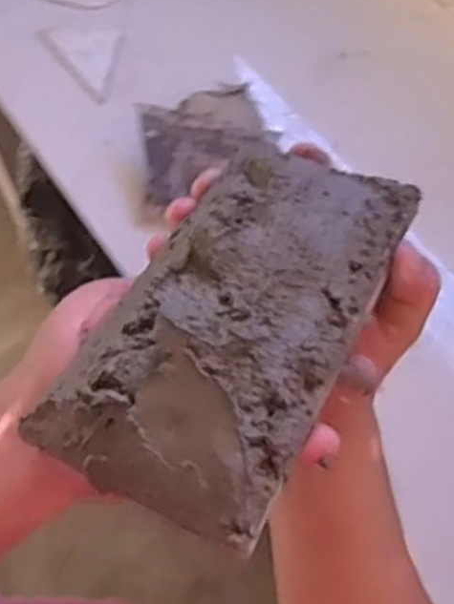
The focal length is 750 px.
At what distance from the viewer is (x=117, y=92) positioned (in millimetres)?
798

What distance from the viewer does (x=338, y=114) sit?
2.601ft

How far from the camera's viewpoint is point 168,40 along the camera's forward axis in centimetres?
83.7

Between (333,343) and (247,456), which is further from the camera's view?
(333,343)

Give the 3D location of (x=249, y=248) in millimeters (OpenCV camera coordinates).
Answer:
(10, -24, 327)

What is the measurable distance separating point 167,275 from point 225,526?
10.5 cm

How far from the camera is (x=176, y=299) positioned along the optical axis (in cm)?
31.7

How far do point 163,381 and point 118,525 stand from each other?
122.7 centimetres

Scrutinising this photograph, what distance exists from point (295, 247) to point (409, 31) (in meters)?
0.619

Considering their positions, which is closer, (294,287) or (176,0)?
(294,287)

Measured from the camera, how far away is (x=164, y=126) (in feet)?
2.395

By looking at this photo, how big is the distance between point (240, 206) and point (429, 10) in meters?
0.639

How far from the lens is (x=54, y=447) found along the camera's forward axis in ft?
0.951

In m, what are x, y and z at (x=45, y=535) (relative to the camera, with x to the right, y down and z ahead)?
(-0.333, 0.421, 1.420)

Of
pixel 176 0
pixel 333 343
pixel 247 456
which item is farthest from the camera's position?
pixel 176 0

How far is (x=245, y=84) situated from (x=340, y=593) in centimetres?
56.4

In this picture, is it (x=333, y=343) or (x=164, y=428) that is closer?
(x=164, y=428)

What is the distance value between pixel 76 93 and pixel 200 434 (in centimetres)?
61.8

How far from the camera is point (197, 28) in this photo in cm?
84.7

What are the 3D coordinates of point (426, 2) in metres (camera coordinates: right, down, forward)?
(0.235, -0.353, 0.862)

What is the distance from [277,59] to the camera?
824mm

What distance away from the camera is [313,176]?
1.177 feet

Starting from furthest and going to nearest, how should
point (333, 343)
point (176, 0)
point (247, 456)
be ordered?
point (176, 0) → point (333, 343) → point (247, 456)
